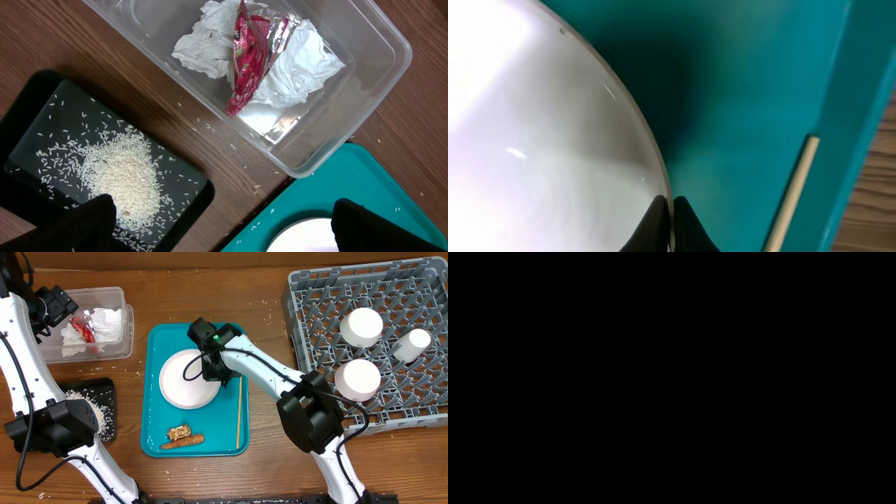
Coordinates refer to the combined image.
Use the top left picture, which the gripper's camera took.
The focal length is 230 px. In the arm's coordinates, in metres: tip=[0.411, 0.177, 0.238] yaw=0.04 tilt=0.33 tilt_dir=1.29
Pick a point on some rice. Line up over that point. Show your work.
Rice: at (119, 174)
Where the gripper would land: (206, 125)
Error right in the image: about -0.127 m
Error up in the image: about -0.071 m
Image right, in the arm's axes = (cos(yaw), sin(yaw)) = (cos(0.04), sin(0.04)) = (0.999, 0.040)
Image up, in the arm's axes = (-sin(yaw), cos(yaw)) = (-0.040, 0.999)
Move = error right * image right + error up * image up = -0.127 * (0.999, 0.040) + (-0.071) * (-0.040, 0.999) = (-0.124, -0.076) m
New position = tip + move = (0.411, 0.177) + (-0.124, -0.076) = (0.287, 0.101) m
Distance to move = sqrt((-0.124)^2 + (-0.076)^2) = 0.145 m
Lined up before the move (within 0.02 m)? 0.145 >= 0.02, so no
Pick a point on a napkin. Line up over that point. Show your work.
Napkin: at (301, 77)
Where the gripper would land: (206, 125)
Error right in the image: about 0.128 m
Error up in the image: about 0.069 m
Image right, in the arm's axes = (cos(yaw), sin(yaw)) = (cos(0.04), sin(0.04)) = (0.999, 0.040)
Image up, in the arm's axes = (-sin(yaw), cos(yaw)) = (-0.040, 0.999)
Move = error right * image right + error up * image up = 0.128 * (0.999, 0.040) + 0.069 * (-0.040, 0.999) = (0.125, 0.074) m
New position = tip + move = (0.411, 0.177) + (0.125, 0.074) = (0.536, 0.251) m
Distance to move = sqrt(0.125^2 + 0.074^2) = 0.145 m
Lined up before the move (within 0.02 m)? 0.145 >= 0.02, so no
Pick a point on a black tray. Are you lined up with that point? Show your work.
Black tray: at (186, 186)
Where the gripper would land: (206, 125)
Error right in the image: about -0.031 m
Error up in the image: about -0.092 m
Image right, in the arm's axes = (cos(yaw), sin(yaw)) = (cos(0.04), sin(0.04)) = (0.999, 0.040)
Image up, in the arm's axes = (-sin(yaw), cos(yaw)) = (-0.040, 0.999)
Move = error right * image right + error up * image up = -0.031 * (0.999, 0.040) + (-0.092) * (-0.040, 0.999) = (-0.027, -0.093) m
New position = tip + move = (0.411, 0.177) + (-0.027, -0.093) = (0.384, 0.084) m
Distance to move = sqrt((-0.027)^2 + (-0.093)^2) = 0.097 m
Lined up (within 0.02 m)? 0.097 >= 0.02, so no
